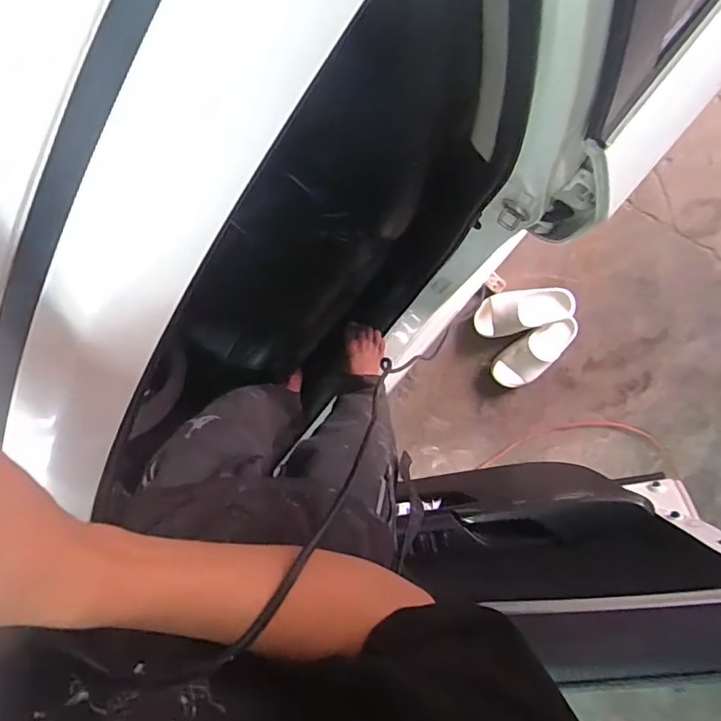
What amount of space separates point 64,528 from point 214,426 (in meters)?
0.452

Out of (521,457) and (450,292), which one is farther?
(521,457)

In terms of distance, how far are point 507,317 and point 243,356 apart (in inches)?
26.68

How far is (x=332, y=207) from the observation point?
1.051 meters

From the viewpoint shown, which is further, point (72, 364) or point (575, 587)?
point (575, 587)

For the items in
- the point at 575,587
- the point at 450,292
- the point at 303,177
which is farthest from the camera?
the point at 575,587

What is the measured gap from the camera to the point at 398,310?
1.219 metres

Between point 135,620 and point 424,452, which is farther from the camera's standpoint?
point 424,452

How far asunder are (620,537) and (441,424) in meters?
0.546

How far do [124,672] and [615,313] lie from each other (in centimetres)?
144.0

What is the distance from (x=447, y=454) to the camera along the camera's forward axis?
1577 millimetres

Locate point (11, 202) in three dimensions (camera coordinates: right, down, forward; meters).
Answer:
(-0.193, -0.088, 0.303)

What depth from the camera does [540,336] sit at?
146.9 centimetres

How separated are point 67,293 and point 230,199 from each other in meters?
0.109

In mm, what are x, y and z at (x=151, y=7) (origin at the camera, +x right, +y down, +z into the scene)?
(-100, -169, 257)

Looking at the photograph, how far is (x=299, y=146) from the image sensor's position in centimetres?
102.5

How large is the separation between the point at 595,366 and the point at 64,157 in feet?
4.776

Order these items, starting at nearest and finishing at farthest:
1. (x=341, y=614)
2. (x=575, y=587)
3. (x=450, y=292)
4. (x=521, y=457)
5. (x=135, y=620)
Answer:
(x=135, y=620), (x=341, y=614), (x=450, y=292), (x=575, y=587), (x=521, y=457)

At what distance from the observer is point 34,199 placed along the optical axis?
0.993ft

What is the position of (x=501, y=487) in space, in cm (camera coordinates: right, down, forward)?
(41.4, 36.9, 154.4)

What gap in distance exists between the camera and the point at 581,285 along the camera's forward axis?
1410mm

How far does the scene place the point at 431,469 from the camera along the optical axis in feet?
5.198

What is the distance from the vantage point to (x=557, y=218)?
3.084 feet
